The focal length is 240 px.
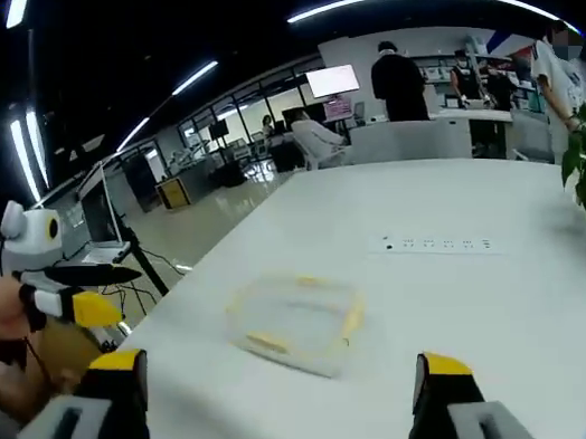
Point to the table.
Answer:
[479,312]

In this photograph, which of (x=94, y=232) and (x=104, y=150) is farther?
(x=104, y=150)

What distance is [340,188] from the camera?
806mm

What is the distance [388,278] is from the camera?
370 mm

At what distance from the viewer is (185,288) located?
20.96 inches

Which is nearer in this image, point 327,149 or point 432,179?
point 432,179

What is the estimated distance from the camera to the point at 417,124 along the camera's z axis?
827 mm

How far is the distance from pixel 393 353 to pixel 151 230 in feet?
14.489

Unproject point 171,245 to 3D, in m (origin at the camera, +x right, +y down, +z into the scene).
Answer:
(-1.587, 0.315, 2.790)

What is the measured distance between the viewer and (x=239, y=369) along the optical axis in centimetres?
29.0

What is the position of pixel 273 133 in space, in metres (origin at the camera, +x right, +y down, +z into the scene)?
(-0.363, -1.690, 4.388)

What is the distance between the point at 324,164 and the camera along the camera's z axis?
2144 millimetres

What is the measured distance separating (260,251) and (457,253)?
17.79 inches

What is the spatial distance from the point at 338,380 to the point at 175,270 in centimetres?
226.7

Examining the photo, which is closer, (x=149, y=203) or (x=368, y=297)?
(x=368, y=297)

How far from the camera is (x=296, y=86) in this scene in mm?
4410

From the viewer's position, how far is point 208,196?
4.437 metres

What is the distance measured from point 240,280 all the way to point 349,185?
0.503 metres
